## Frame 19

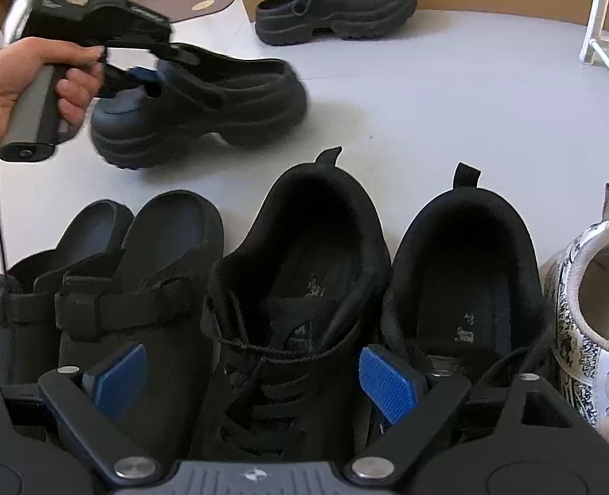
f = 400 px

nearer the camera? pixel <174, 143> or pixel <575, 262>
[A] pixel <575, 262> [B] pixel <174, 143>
[A]
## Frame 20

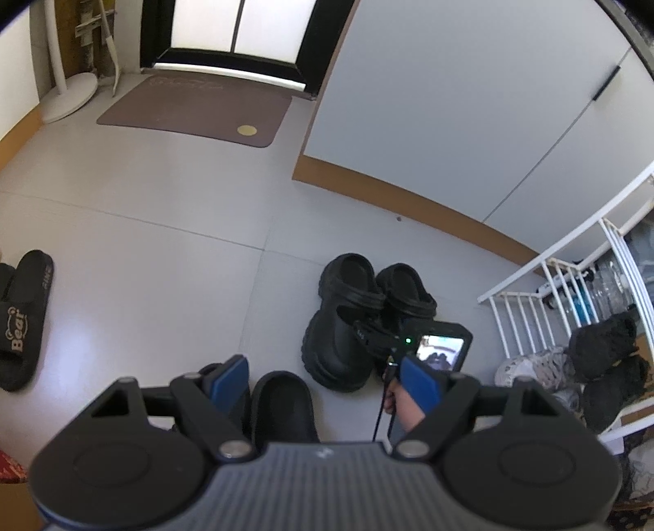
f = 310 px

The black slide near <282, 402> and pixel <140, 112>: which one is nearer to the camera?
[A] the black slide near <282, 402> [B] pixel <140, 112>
[A]
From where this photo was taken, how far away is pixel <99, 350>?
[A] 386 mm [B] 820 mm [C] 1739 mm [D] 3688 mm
[A]
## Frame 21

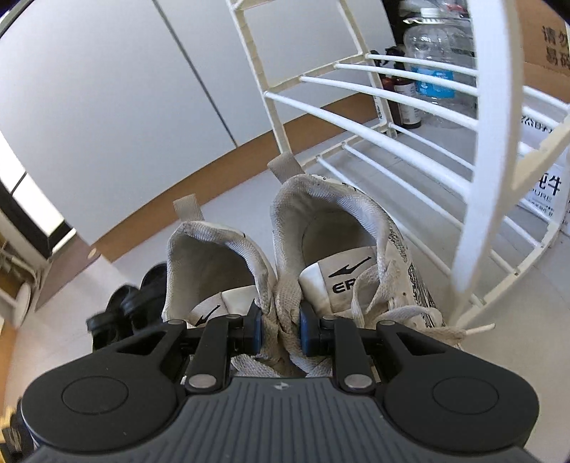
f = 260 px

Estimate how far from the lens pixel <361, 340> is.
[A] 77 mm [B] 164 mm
[A]
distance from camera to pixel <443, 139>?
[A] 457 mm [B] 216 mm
[A]
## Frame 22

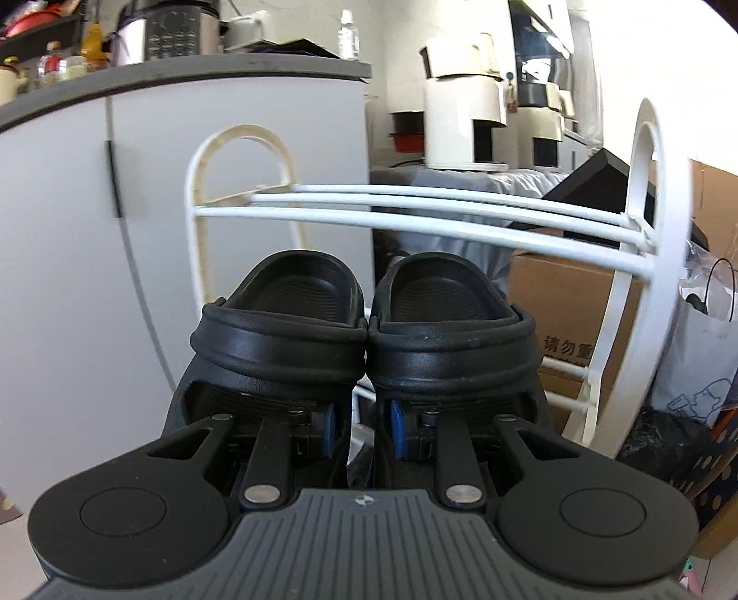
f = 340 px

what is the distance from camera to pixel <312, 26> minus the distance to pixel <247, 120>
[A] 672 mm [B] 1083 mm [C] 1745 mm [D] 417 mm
[D]
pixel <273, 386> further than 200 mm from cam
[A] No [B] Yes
[A]
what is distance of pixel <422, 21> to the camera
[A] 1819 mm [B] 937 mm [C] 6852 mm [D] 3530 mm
[B]
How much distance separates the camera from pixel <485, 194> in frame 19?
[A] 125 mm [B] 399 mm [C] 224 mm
[C]
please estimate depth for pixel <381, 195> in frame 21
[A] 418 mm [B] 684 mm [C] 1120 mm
[A]
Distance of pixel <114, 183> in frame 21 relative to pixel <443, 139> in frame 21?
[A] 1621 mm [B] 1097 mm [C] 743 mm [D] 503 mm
[C]
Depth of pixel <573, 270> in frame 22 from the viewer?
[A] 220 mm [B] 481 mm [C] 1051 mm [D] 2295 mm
[B]
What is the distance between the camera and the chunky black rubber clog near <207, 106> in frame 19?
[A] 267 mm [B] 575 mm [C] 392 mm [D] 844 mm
[C]
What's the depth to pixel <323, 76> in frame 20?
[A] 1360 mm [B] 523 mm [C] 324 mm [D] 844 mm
[D]
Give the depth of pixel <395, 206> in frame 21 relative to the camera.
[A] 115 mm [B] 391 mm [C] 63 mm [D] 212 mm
[B]
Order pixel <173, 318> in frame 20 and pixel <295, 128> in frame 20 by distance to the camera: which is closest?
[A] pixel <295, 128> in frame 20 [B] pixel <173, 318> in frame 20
[B]
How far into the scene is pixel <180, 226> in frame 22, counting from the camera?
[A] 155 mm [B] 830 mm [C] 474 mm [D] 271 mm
[C]
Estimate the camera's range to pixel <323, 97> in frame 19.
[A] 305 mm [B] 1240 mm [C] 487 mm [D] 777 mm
[C]
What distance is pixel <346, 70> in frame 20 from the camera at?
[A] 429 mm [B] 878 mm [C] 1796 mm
[A]
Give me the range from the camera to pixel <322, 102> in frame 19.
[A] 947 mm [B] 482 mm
[B]
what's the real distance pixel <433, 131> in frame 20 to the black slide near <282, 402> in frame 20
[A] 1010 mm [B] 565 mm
[B]
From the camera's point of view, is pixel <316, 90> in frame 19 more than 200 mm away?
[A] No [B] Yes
[B]
